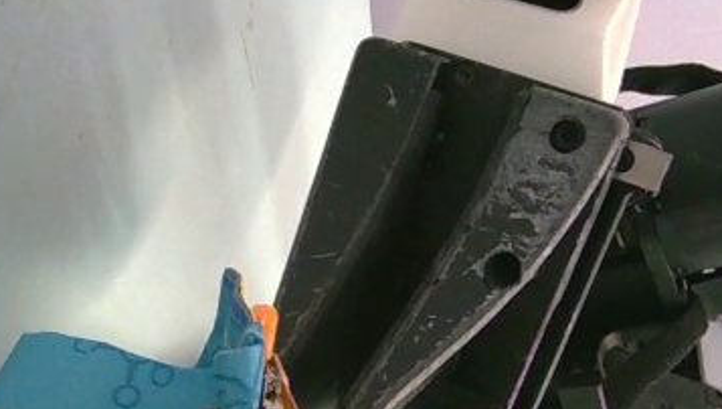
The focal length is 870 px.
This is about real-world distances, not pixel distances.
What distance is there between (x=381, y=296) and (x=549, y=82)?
0.065m

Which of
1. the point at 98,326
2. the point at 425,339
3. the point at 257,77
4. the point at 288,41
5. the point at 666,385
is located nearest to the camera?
the point at 425,339

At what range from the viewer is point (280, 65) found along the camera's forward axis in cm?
39.6

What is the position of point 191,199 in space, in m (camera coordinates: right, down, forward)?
(-0.059, -0.002, 0.296)

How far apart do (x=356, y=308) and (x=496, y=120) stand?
5.5cm

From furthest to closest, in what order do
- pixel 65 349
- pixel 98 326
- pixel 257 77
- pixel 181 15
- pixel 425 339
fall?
pixel 257 77
pixel 181 15
pixel 98 326
pixel 425 339
pixel 65 349

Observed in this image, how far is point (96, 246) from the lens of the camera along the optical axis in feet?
0.748

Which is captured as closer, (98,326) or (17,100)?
(17,100)

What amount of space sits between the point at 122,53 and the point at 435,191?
0.323 ft

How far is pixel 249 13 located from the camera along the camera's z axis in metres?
0.356

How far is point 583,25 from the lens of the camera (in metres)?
0.219

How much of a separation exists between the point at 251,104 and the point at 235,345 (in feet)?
0.732

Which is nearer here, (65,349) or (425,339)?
(65,349)

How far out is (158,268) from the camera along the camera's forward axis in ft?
0.879

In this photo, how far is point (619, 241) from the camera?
0.961 feet

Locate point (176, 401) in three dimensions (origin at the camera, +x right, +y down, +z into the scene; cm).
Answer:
(-3.4, 3.6, 15.5)

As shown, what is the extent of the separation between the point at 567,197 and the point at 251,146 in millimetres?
186

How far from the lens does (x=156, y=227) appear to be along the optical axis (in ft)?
0.879

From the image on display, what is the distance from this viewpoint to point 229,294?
0.525 ft

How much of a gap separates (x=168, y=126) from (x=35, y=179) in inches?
3.20

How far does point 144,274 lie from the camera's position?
259 millimetres

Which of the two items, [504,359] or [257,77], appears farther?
[257,77]

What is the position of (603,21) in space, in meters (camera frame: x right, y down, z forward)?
(0.055, -0.042, 0.218)
